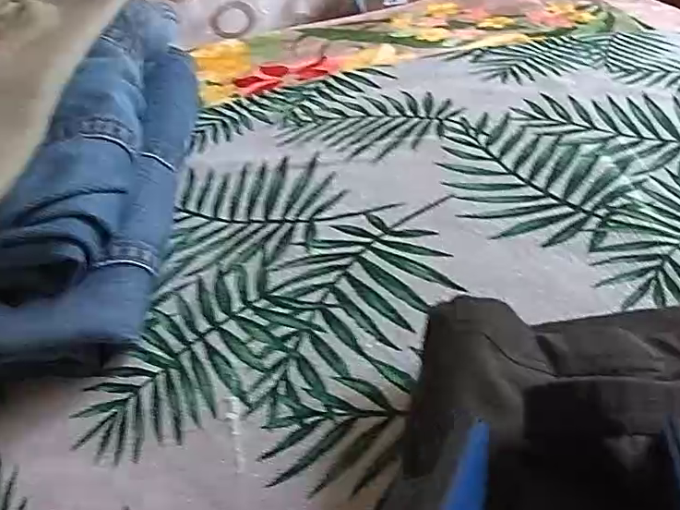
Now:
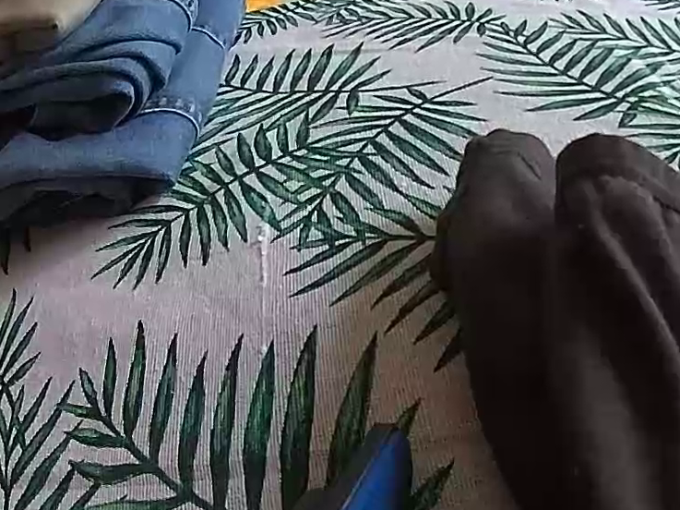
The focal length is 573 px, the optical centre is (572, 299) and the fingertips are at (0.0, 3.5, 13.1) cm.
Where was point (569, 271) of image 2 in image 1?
[546, 487]
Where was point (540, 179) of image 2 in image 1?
[508, 362]
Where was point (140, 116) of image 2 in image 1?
[94, 273]
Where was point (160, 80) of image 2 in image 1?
[109, 234]
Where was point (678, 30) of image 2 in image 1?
[648, 111]
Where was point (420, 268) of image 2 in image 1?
[393, 452]
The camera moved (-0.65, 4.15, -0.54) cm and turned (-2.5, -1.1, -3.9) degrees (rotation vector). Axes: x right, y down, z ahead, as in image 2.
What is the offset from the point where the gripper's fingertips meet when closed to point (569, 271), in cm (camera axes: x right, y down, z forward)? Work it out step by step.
In image 1: (546, 487)
Lens distortion: small
Without the rotation = (546, 487) rotated by (2.5, 1.1, 3.9) degrees = (546, 458)
Disparity in y = 458 − 271 = 187 px
Pixels from centre = 458 − 299 = 159 px
Depth = (focal length × move down − pixels from centre × move ahead) / disparity = (573 × 4.15 − 159 × (-0.54)) / 187 = (2377.95 − (-85.86)) / 187 = 2463.81 / 187 = 13.2 cm
Right of the camera = (x − centre x) × depth / focal length = (569 − 572) × 13.2 / 573 = -0.1 cm
Down from the camera = (y − centre y) × depth / focal length = (271 − 299) × 13.2 / 573 = -0.6 cm
From the fingertips = (right, down, depth) − fingertips = (-0.1, -0.6, 13.2) − (0.0, 3.5, 13.1) = (-0.1, -4.1, 0.1) cm
Between the fingers? no
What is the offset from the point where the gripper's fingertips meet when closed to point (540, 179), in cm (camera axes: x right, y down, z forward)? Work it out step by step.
In image 1: (508, 362)
Lens distortion: small
Without the rotation = (508, 362) rotated by (2.5, 1.1, 3.9) degrees = (516, 333)
Disparity in y = 333 − 179 = 154 px
Pixels from centre = 333 − 299 = 34 px
Depth = (focal length × move down − pixels from centre × move ahead) / disparity = (573 × 4.15 − 34 × (-0.54)) / 154 = (2377.95 − (-18.36)) / 154 = 2396.31 / 154 = 15.6 cm
Right of the camera = (x − centre x) × depth / focal length = (540 − 572) × 15.6 / 573 = -0.9 cm
Down from the camera = (y − centre y) × depth / focal length = (179 − 299) × 15.6 / 573 = -3.3 cm
From the fingertips = (right, down, depth) − fingertips = (-0.9, -3.3, 15.6) − (0.0, 3.5, 13.1) = (-0.9, -6.8, 2.5) cm
Between the fingers? no
